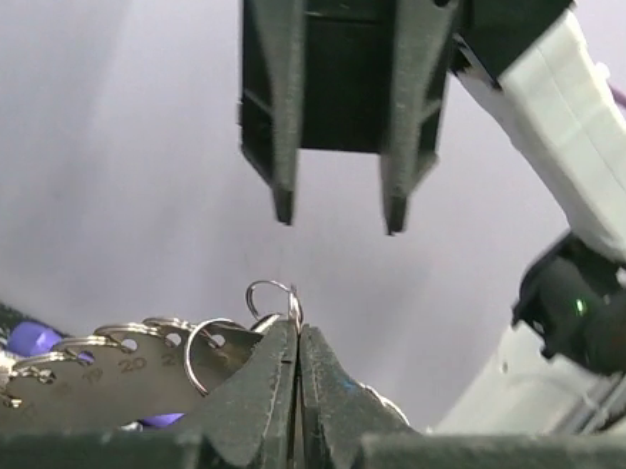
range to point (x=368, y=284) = 72.3 cm
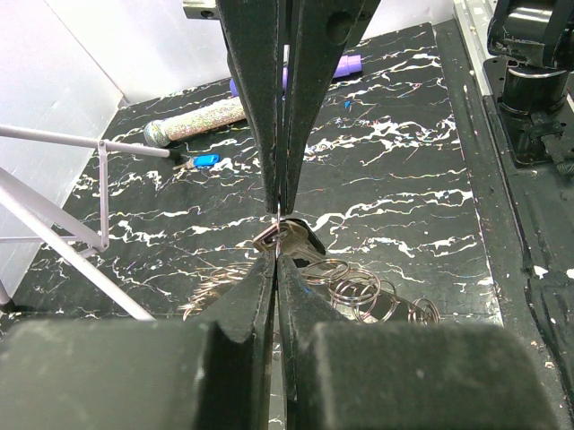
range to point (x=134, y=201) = 60.9 cm
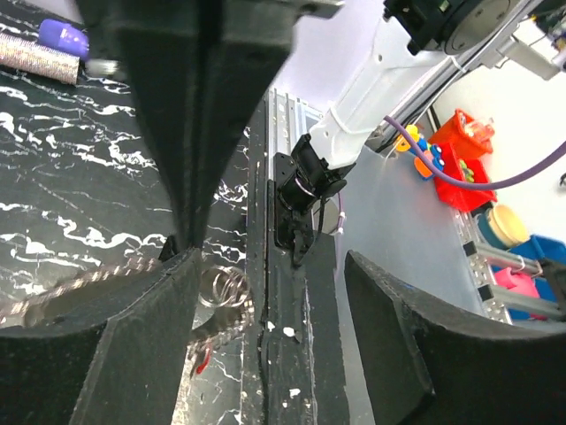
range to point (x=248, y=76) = 10.9 cm
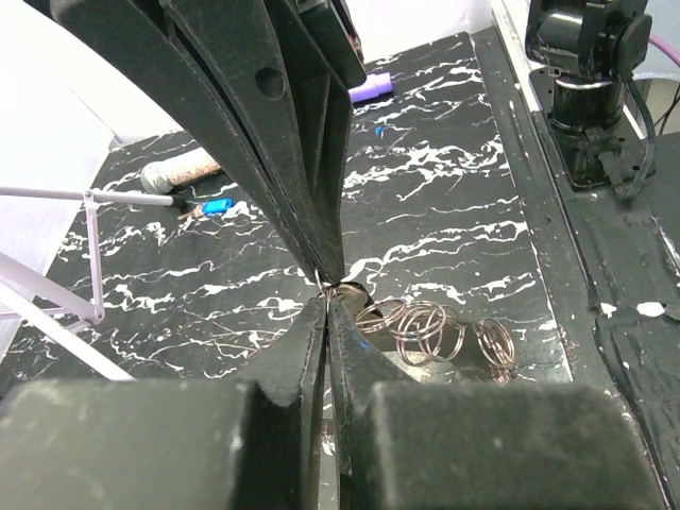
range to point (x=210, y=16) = 10.5 cm
